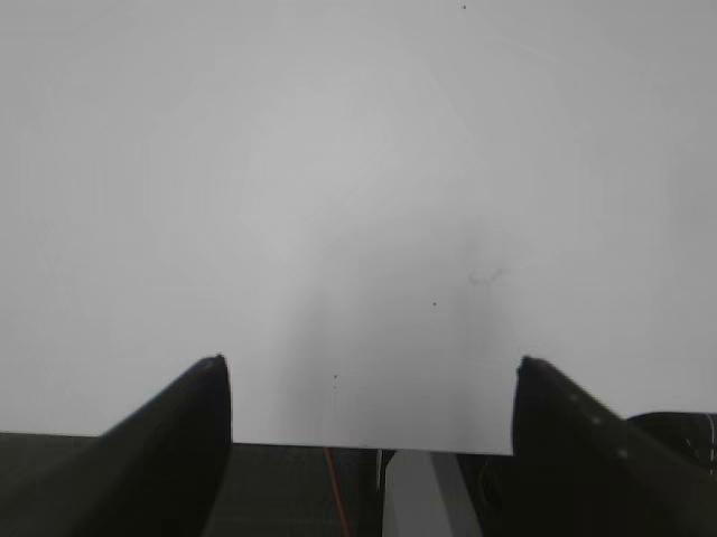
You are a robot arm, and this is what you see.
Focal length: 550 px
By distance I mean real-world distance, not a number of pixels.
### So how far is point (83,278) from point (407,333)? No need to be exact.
Roughly 16 centimeters.

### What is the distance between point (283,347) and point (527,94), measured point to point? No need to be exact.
Roughly 17 centimeters.

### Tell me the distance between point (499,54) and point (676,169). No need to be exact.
Roughly 10 centimeters.

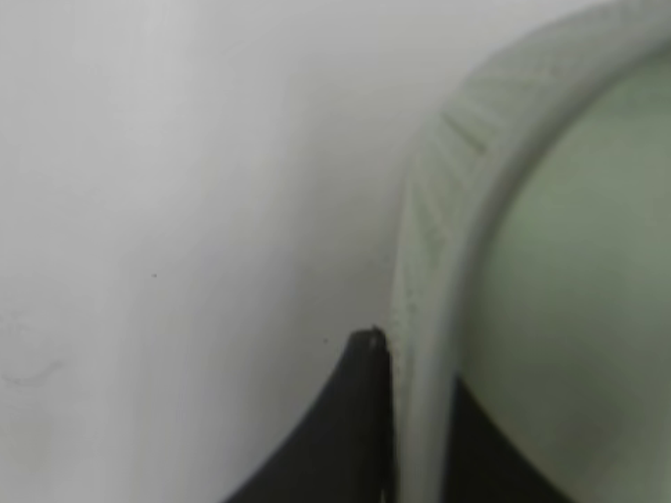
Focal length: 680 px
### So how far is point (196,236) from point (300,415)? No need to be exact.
Roughly 6 centimeters.

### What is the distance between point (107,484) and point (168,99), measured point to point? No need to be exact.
Roughly 12 centimeters.

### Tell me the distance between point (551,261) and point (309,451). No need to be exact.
Roughly 10 centimeters.

